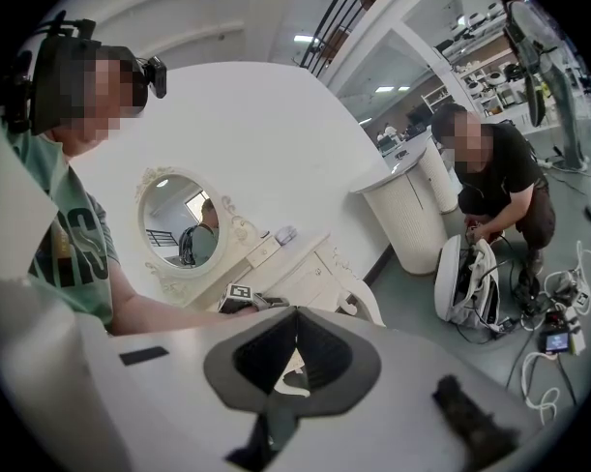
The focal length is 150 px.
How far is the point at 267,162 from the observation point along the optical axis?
0.874m

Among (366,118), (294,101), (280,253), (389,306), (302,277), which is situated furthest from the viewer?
(366,118)

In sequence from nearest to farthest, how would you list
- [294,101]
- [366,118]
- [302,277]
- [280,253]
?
[302,277] < [280,253] < [294,101] < [366,118]

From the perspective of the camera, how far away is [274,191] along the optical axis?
0.880 m

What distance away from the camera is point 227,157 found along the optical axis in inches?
31.04

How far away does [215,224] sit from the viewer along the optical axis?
2.542ft

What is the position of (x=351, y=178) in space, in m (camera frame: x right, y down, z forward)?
(0.458, -0.472, 1.105)

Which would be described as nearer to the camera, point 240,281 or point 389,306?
point 240,281

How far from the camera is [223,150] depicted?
781mm

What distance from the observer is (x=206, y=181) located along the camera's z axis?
2.422 ft

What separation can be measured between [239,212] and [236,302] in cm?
58.8

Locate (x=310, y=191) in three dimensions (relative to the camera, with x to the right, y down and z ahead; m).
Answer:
(0.105, -0.301, 0.968)

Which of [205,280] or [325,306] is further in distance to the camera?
[205,280]

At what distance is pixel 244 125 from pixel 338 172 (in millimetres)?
767

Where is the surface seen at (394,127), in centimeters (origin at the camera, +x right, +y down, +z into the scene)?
(434.9, -483.3, 481.4)

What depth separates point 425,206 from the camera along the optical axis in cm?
63.9

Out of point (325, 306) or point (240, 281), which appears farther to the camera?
point (240, 281)

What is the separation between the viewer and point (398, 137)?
4649 millimetres

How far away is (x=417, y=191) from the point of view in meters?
0.622

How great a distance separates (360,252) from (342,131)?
43.00 inches

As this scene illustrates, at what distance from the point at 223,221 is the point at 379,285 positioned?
1.215m

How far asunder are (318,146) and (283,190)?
1.591ft

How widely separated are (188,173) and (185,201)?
165 mm
